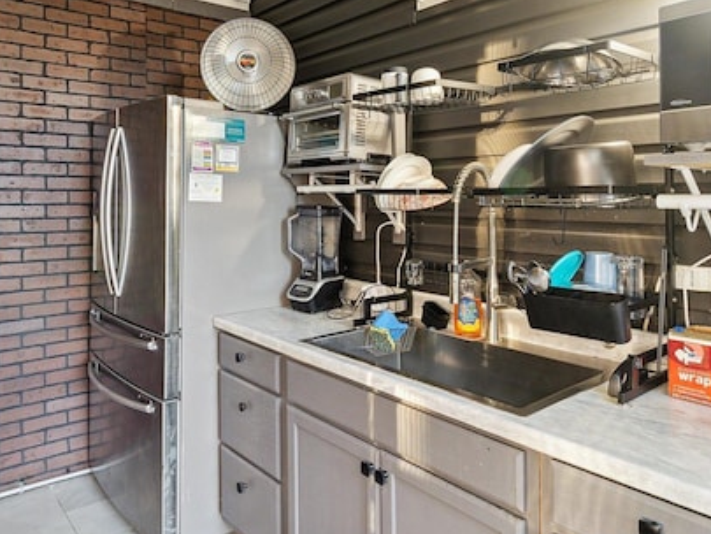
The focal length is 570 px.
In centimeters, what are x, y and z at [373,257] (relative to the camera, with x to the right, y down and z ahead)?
(8, -5, 279)

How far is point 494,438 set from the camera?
4.71ft

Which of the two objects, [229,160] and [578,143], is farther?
[229,160]

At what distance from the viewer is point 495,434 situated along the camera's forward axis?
142cm

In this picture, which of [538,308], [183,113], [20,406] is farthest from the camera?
[20,406]

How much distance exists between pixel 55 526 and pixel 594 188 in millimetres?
2707

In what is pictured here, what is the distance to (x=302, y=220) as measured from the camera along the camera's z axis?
2.71 metres

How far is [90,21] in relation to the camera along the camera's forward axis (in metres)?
2.93

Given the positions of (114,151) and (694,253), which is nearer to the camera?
(694,253)

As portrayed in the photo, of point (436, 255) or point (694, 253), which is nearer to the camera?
point (694, 253)

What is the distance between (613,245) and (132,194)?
193cm

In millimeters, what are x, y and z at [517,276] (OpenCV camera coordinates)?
(569, 32, 2086)

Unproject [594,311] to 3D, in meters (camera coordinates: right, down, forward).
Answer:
(0.62, 0.12, 1.56)

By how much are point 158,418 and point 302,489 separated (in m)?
0.72

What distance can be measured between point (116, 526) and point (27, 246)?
1.46 metres

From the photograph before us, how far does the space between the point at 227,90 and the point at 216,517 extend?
6.48 feet

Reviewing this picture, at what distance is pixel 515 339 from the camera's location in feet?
7.08

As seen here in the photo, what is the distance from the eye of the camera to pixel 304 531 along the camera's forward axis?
6.74 feet

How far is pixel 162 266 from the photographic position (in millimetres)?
2303

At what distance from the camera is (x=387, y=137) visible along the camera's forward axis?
2.44 m

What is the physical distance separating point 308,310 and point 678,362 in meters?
1.50

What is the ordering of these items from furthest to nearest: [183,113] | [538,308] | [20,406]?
[20,406]
[183,113]
[538,308]

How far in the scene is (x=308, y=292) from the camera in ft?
8.58
